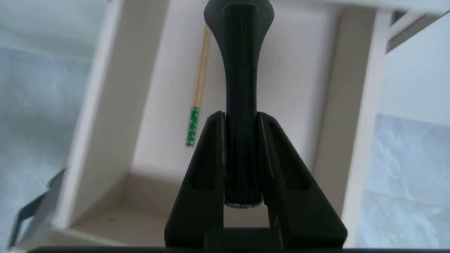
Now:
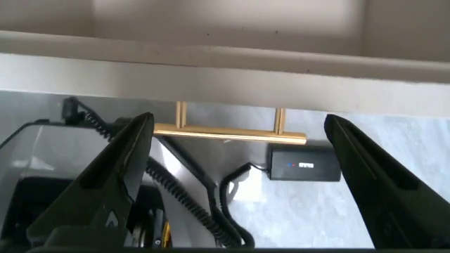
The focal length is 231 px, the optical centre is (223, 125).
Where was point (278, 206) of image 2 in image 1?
out of view
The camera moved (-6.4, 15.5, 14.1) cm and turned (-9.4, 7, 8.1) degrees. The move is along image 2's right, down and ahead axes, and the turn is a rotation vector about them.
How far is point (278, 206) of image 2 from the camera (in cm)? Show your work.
Match in image 1: out of view, so can't triangulate
Depth: about 69.3 cm
